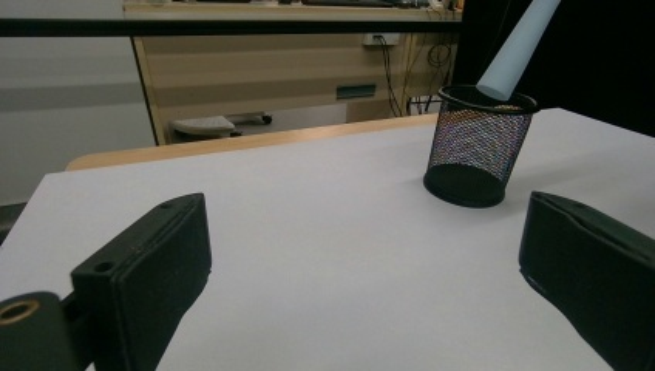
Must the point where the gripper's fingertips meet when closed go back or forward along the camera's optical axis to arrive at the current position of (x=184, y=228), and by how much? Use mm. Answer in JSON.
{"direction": "back", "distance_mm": 36}

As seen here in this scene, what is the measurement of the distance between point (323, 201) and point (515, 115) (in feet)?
0.605

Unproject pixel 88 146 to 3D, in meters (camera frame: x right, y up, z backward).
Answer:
(-0.880, 0.146, -1.224)

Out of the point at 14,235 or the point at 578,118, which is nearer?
the point at 14,235

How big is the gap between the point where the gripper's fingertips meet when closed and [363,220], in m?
0.189

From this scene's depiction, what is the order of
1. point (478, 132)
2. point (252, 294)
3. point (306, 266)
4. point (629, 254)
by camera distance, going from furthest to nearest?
1. point (478, 132)
2. point (306, 266)
3. point (252, 294)
4. point (629, 254)

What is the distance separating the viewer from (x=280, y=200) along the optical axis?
1.064 ft

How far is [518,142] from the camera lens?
1.000ft

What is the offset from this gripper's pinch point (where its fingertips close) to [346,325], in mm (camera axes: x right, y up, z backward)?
(2, -78, -90)

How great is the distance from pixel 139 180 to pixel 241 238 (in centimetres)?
15.5

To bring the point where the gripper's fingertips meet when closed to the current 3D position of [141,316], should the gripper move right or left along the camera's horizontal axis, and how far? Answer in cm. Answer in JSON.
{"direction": "left", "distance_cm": 4.4}

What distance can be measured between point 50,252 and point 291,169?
22.3 cm

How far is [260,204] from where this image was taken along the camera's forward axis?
1.036ft

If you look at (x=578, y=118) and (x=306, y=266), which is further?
(x=578, y=118)

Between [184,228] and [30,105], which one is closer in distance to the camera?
[184,228]

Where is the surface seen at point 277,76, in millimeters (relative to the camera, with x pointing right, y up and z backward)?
(-219, 470, -1442)

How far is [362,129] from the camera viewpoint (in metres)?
0.557

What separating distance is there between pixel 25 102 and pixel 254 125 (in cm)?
117.6

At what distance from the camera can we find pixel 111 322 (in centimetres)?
5.7

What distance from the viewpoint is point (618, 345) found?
0.220ft

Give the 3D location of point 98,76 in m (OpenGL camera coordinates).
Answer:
(-0.793, 0.376, -1.146)

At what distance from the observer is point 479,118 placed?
0.289 m

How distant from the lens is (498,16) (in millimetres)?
1320

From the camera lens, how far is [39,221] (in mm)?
282

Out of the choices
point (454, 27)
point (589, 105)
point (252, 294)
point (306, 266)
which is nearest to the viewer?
point (252, 294)

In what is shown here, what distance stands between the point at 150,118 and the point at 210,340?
130.7 centimetres

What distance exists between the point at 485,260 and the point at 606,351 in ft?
0.660
